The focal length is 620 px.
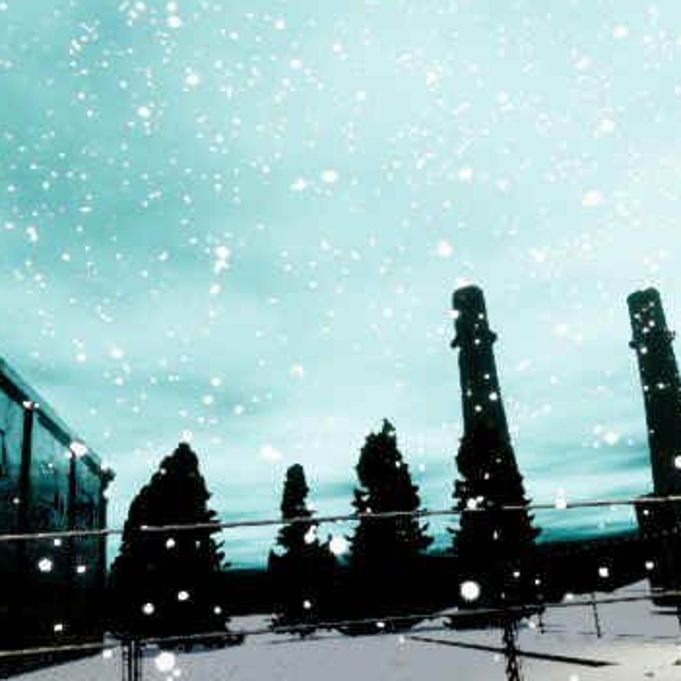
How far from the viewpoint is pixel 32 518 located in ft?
121

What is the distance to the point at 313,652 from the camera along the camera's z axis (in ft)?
81.0

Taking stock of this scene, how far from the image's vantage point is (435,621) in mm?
56361

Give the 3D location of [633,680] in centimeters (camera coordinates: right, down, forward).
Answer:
(504, 585, 958)

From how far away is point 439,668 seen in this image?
15.0 metres

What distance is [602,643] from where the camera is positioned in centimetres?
1642

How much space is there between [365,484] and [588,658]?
28871mm

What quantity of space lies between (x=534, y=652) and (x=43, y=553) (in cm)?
3519

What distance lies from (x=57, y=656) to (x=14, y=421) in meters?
17.2

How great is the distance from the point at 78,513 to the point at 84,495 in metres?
2.82

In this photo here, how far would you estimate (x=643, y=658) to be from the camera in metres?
12.2

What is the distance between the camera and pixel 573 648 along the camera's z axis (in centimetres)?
1551

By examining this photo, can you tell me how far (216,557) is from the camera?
43.2m

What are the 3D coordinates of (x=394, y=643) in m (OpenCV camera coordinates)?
(2.51, 13.99, 26.31)

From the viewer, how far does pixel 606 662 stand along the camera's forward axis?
12.3 meters

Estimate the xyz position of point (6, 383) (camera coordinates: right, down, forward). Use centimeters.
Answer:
(-1814, 276, 3475)

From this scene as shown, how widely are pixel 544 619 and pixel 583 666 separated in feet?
109
